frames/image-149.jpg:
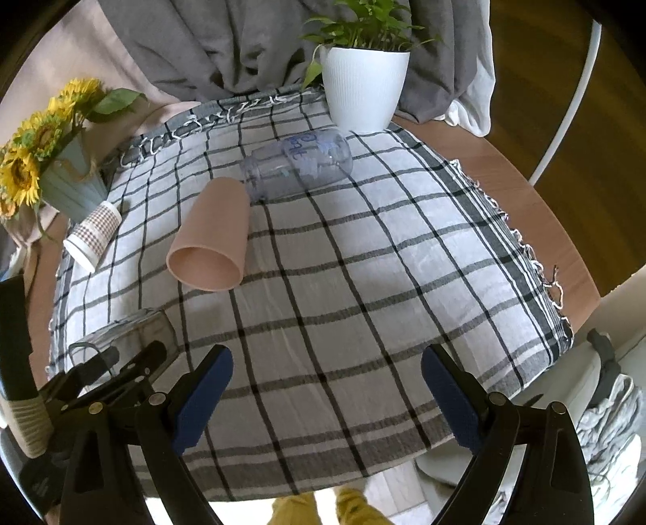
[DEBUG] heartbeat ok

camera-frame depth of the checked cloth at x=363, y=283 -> 23.4 centimetres.
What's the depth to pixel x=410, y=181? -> 30.0 centimetres.
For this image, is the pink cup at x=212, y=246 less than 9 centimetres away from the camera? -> Nope.
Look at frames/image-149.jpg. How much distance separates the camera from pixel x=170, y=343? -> 17.3 centimetres.
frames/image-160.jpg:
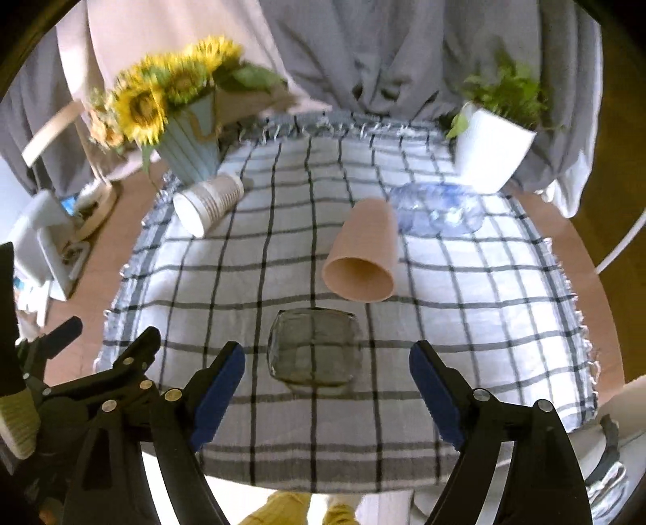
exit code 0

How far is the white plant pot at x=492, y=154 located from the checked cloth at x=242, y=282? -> 42.4 centimetres.
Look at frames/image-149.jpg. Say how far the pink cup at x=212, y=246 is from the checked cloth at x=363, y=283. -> 13.9 centimetres.
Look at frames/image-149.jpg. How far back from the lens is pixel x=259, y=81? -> 37.3 centimetres.
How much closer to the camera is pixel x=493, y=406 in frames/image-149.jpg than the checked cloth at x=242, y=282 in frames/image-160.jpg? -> 22.5 centimetres.
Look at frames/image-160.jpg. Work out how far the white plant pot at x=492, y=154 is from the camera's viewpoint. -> 30.0 centimetres.
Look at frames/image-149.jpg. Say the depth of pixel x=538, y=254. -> 25.2 centimetres.
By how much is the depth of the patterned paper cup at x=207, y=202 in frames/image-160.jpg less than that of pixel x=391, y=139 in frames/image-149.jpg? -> 5.3 centimetres.
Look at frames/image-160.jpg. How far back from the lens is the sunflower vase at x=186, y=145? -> 32.4 centimetres.
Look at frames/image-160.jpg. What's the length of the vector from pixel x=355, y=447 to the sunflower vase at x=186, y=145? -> 47.7 centimetres.
